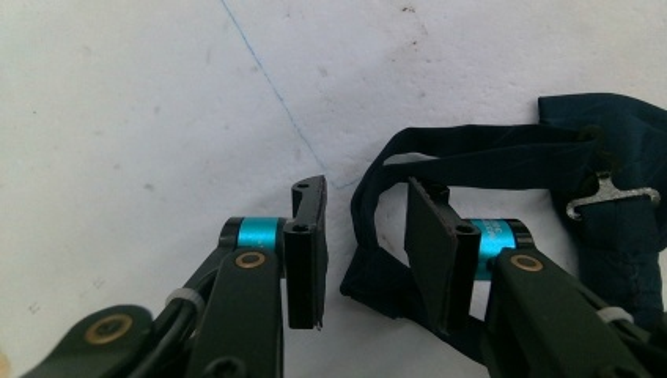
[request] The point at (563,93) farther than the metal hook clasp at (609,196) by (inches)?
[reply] about 0.9 inches
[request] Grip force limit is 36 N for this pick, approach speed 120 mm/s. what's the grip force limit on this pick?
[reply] 36 N
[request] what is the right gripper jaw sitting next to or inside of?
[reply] The right jaw is inside the loop of the dark fabric strap.
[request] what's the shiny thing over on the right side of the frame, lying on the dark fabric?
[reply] a silver metal clasp
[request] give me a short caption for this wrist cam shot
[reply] Open gripper at a dark fabric strap
